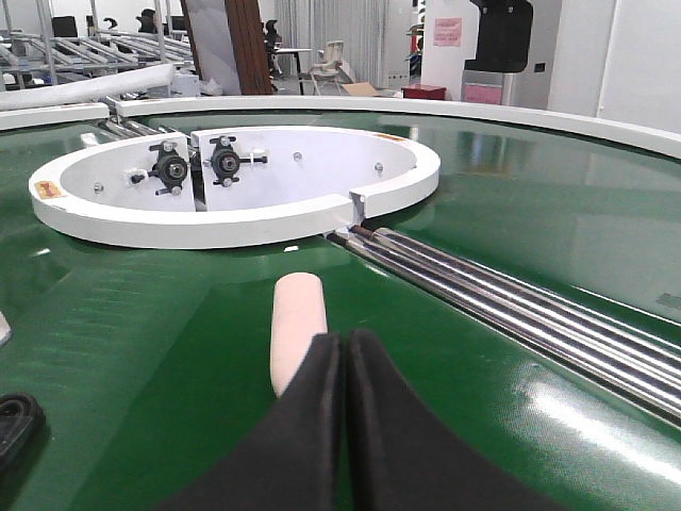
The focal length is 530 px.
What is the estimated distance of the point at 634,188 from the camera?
867 mm

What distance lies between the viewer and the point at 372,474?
0.07 m

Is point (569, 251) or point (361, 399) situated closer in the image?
point (361, 399)

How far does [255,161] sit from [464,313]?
74.6 cm

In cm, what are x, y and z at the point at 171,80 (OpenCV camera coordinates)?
(-62.2, -56.5, 190.7)

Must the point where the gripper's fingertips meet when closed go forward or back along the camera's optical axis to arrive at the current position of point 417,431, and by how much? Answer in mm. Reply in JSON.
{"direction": "back", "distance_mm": 43}

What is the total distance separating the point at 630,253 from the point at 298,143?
2.316ft

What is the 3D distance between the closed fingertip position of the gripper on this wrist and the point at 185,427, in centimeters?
27.0

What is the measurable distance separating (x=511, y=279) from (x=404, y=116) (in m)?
1.07

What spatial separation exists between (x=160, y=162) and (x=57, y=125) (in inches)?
21.30

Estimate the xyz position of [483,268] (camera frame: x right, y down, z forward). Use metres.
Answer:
(0.153, 0.035, 0.580)

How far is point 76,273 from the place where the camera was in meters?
0.56

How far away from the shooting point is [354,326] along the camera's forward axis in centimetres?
46.5

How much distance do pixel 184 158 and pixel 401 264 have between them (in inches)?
24.76

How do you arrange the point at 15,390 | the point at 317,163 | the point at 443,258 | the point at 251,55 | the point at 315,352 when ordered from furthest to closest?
the point at 251,55
the point at 317,163
the point at 443,258
the point at 15,390
the point at 315,352

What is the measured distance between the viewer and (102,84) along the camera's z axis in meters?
1.96

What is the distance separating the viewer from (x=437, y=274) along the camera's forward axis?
1.850ft

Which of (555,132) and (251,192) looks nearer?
(251,192)

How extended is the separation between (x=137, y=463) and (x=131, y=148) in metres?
0.77

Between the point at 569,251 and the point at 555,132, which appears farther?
the point at 555,132

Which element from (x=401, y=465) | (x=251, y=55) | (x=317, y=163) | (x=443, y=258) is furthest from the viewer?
(x=251, y=55)

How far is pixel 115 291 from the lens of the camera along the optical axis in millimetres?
523

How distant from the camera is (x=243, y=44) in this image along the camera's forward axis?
1959 millimetres

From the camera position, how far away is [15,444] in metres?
0.31

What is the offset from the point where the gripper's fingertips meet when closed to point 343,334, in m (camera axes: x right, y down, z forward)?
(-0.001, 0.053, 0.328)

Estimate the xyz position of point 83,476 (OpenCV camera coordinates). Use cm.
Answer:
(-15.4, 14.2, 31.2)

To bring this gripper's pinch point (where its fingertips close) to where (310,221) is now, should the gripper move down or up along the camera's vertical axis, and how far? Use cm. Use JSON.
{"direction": "up", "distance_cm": 4.8}
